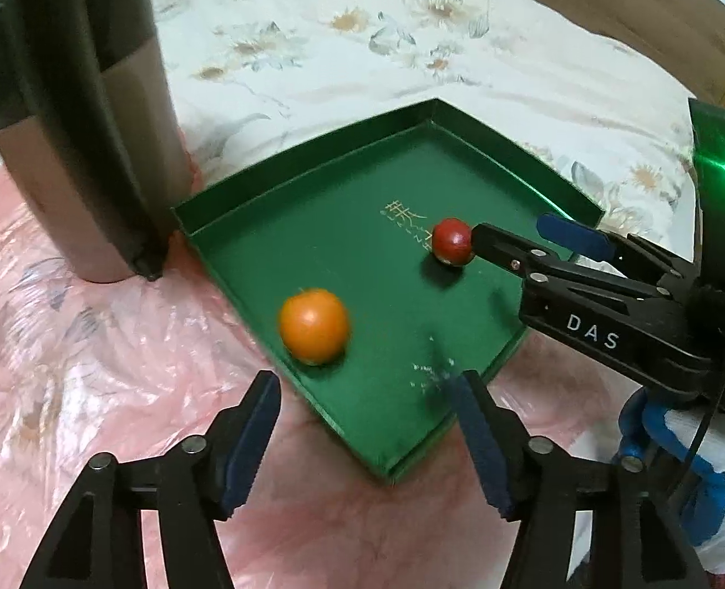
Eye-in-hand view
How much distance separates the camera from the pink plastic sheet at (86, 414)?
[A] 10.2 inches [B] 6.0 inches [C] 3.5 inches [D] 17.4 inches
B
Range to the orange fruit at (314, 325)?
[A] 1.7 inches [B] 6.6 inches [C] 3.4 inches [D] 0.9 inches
B
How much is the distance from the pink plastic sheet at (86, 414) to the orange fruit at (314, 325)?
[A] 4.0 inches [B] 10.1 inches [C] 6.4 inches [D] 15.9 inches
C
